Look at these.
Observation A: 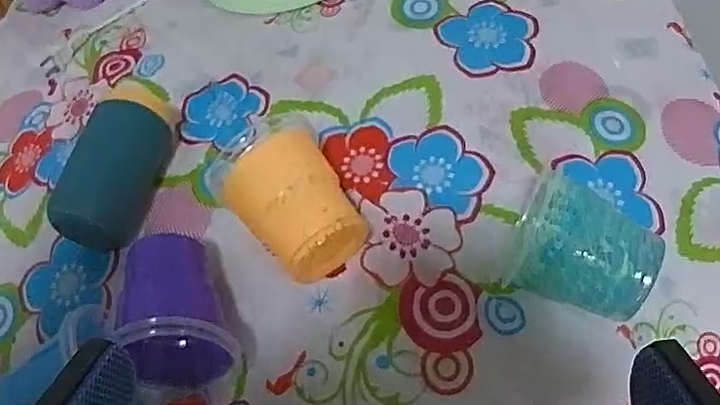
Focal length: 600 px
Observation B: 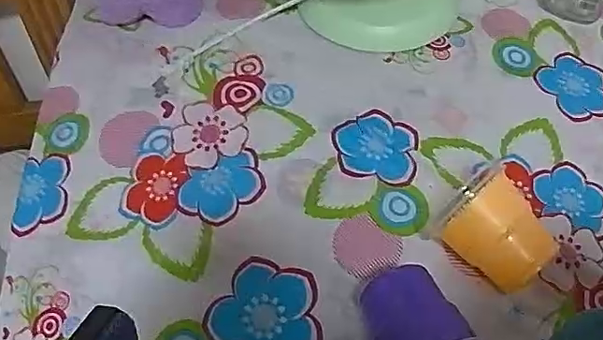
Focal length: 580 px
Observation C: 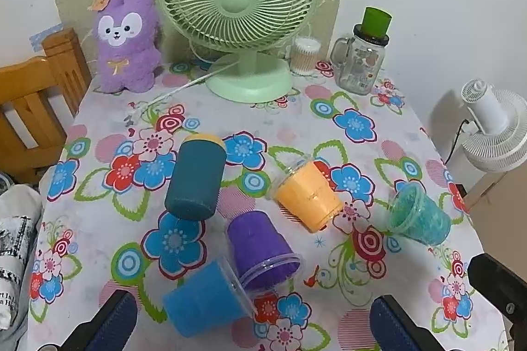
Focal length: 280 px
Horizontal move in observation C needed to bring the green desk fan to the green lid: right.
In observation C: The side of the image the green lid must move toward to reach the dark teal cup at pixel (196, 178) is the left.
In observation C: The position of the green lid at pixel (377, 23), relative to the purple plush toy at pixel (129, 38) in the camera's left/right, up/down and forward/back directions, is 45.5 cm right, 3.1 cm up and 1.1 cm back.
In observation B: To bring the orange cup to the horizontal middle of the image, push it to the left.
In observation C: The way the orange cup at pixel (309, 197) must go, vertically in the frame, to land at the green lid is up.
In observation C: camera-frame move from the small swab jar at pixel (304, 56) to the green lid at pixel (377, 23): 12.3 cm right, 2.7 cm up and 11.7 cm back
